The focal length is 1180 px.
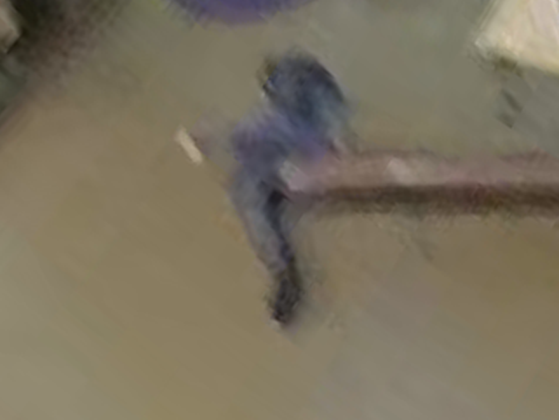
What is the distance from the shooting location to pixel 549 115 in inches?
19.64

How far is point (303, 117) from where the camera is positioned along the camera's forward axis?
486 mm

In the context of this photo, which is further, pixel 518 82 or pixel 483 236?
pixel 518 82

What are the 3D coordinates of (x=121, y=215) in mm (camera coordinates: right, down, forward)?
(-61, 2, 488)

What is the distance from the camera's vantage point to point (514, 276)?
0.453 metres

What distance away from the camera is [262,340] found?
1.452 ft

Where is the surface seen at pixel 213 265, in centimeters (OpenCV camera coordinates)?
(-2.4, 2.1, 46.2)

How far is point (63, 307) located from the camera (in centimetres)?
46.9

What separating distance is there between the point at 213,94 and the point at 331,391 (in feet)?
0.497

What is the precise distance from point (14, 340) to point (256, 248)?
0.094 metres

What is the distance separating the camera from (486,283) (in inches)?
17.75

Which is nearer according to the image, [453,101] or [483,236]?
[483,236]

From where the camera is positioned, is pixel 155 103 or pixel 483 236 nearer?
pixel 483 236

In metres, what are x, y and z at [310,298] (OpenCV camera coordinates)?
(0.012, 0.033, 0.447)

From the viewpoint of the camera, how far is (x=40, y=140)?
0.523 meters

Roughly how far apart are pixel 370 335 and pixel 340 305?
16mm

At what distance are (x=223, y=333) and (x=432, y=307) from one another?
7.7cm

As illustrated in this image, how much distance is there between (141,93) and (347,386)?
171mm

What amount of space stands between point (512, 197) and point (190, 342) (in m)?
0.134

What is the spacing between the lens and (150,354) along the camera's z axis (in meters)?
0.451

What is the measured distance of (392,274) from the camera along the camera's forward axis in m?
0.449
